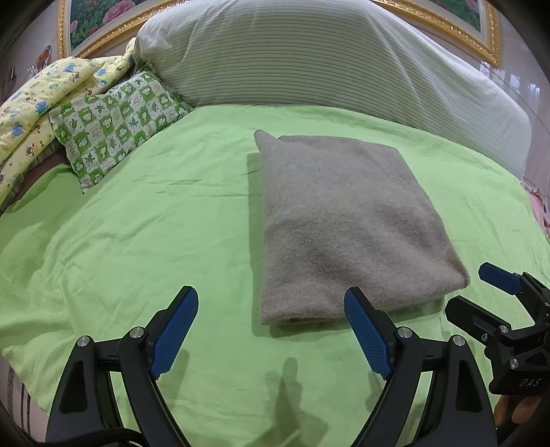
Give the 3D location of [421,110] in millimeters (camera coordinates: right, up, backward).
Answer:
(393, 319, -378)

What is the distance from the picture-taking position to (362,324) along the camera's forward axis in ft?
0.270

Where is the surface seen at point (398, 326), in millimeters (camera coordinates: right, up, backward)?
(128, -93, -169)

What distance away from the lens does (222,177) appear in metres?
0.318

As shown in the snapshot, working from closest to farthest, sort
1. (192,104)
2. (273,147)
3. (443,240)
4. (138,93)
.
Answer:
1. (443,240)
2. (273,147)
3. (138,93)
4. (192,104)

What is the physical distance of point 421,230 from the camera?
182 millimetres

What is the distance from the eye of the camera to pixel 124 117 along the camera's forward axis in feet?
1.154

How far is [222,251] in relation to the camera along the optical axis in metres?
0.231

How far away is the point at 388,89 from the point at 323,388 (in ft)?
1.894

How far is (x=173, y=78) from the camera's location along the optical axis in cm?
41.1

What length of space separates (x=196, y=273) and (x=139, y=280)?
0.234ft

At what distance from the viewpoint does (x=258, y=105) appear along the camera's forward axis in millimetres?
448

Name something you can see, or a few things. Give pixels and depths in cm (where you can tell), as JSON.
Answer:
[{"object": "yellow printed quilt", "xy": [38, 103]}, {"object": "folded grey knitted garment", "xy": [347, 227], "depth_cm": 17.9}, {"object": "green bedsheet", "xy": [155, 224], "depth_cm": 25.7}, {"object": "long striped bolster pillow", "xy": [309, 58], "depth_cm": 35.1}, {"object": "green-and-white checked pillow", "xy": [117, 120], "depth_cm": 34.0}]

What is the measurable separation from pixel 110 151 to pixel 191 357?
45.3 cm

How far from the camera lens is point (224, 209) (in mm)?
274

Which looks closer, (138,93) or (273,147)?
(273,147)

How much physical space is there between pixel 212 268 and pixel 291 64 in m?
0.459

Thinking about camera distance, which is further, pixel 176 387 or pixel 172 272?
pixel 172 272
